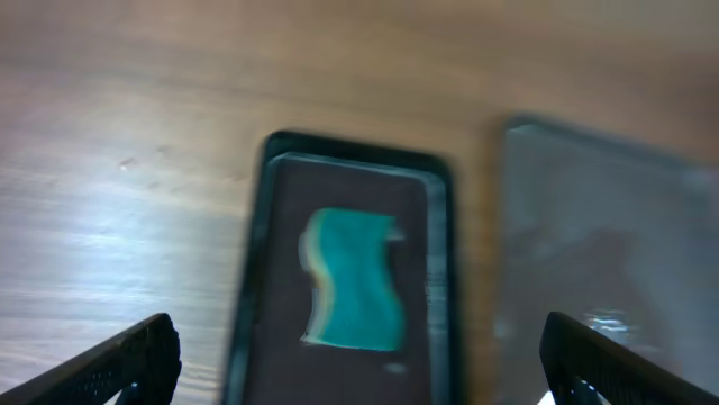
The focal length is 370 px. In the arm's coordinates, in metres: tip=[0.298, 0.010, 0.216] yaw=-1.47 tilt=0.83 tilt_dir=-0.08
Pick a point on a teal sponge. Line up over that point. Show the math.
Teal sponge: at (354, 282)
Where the gripper would land: (307, 335)
Gap right in the picture ~ 0.035 m
Gap up in the picture ~ 0.042 m
Picture right, in the arm's axes = (cos(yaw), sin(yaw)) = (cos(-1.47), sin(-1.47)) = (0.101, -0.995)
Picture up, in the arm's axes = (-sin(yaw), cos(yaw)) = (0.995, 0.101)
Move = gap right * picture right + gap up * picture up = 0.035 * (0.101, -0.995) + 0.042 * (0.995, 0.101) = (0.045, -0.031) m
Goal = tip + move = (0.298, 0.010) + (0.045, -0.031) = (0.343, -0.021) m
Length of the move = sqrt(0.045**2 + (-0.031)**2) = 0.055 m
Lined up before the move (within 0.02 m)? 0.055 >= 0.02, so no
